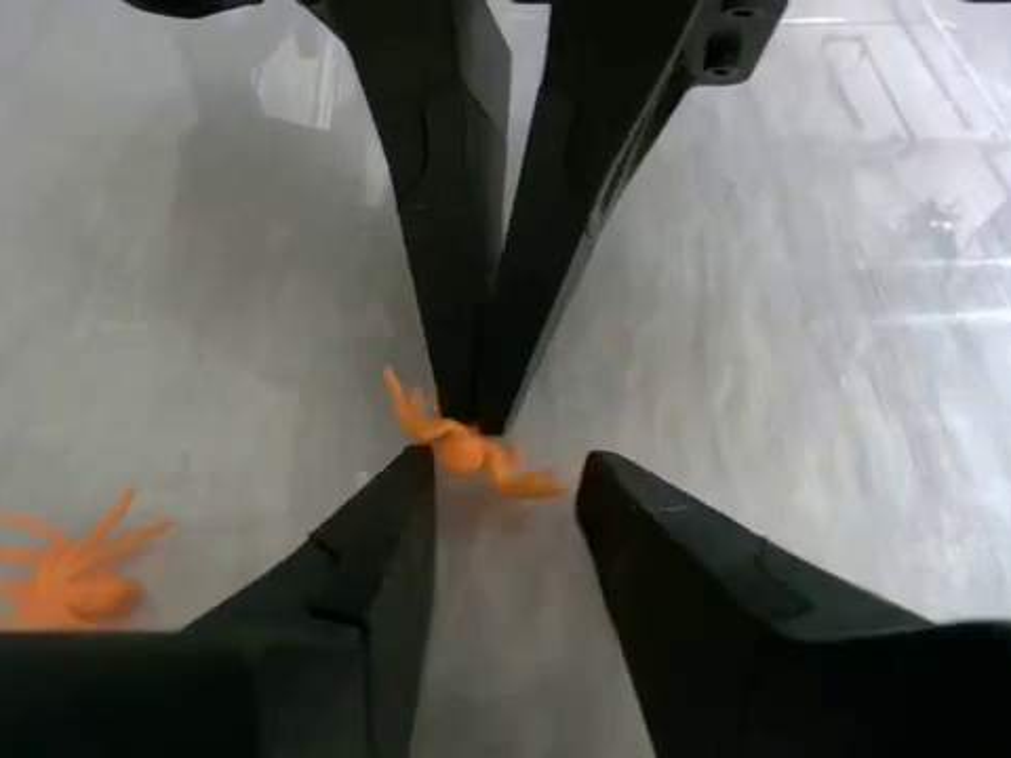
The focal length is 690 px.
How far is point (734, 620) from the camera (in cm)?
6.5
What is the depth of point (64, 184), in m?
0.14
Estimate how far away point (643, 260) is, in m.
0.13
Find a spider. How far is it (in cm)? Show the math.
Location: (470, 453)
Endpoints: (391, 401), (537, 498)
Span in the image = sqrt((537 - 391)^2 + (498 - 401)^2) = 175 px
True span: about 2.9 cm
Depth = focal length * true span / span in the image = 690 * 2.9 / 175 = 11.4 cm
